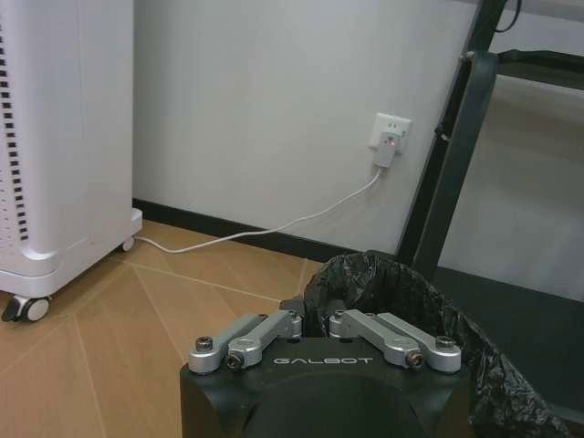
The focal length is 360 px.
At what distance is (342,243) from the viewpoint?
102.9cm

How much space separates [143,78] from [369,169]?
0.64 meters

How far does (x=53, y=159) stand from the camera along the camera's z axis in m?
0.57

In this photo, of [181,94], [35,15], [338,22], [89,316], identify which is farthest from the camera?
[181,94]

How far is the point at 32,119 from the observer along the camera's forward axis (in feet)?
1.70

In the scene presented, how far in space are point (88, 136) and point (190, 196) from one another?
423 millimetres

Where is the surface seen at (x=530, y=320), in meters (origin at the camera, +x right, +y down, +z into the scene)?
(0.533, 0.218, 0.803)

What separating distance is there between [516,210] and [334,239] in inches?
18.79

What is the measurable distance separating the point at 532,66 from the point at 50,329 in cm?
93.2

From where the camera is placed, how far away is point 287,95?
901mm

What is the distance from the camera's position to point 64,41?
53.9 centimetres

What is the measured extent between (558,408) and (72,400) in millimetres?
763

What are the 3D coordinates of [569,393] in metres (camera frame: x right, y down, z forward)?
(0.476, 0.293, 0.616)

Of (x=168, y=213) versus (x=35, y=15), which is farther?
(x=168, y=213)

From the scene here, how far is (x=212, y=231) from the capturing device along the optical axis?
107.0cm

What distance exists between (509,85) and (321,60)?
43.6cm

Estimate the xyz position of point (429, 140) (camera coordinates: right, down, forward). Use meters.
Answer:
(0.336, -0.206, 0.889)

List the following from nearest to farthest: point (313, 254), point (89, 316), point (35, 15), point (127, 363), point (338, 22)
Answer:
point (35, 15)
point (127, 363)
point (89, 316)
point (338, 22)
point (313, 254)

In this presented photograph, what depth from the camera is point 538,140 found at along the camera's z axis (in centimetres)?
84.8

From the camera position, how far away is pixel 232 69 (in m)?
0.90

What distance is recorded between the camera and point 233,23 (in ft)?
2.81

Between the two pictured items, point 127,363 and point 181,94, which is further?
point 181,94

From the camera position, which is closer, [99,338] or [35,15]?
[35,15]
